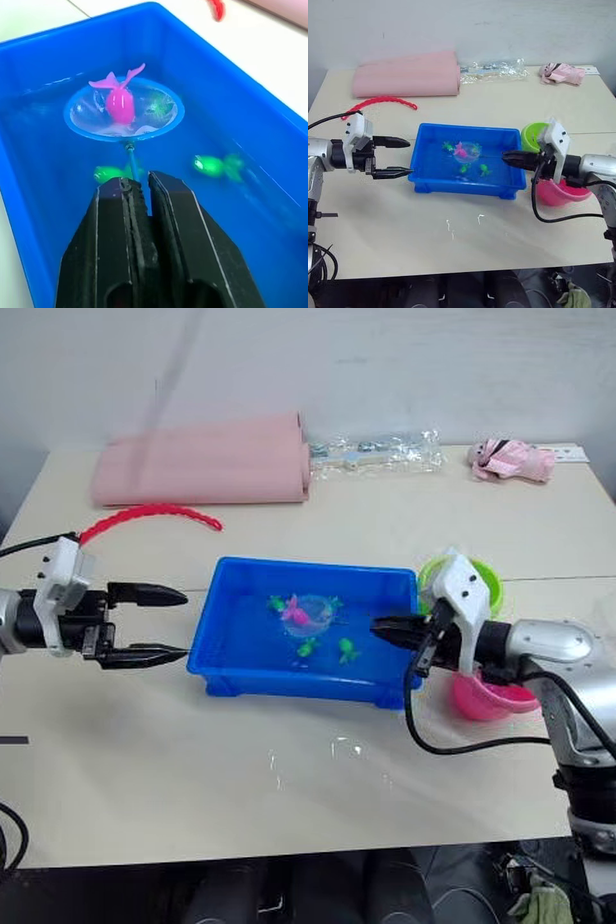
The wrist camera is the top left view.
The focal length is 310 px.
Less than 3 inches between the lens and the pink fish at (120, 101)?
No
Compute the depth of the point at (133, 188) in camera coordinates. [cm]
About 8.1 centimetres
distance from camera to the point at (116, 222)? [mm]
About 65 millimetres
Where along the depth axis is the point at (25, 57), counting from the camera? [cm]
About 26.2 centimetres
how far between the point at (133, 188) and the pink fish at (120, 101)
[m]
About 0.128 metres
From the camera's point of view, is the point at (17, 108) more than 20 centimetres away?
Yes
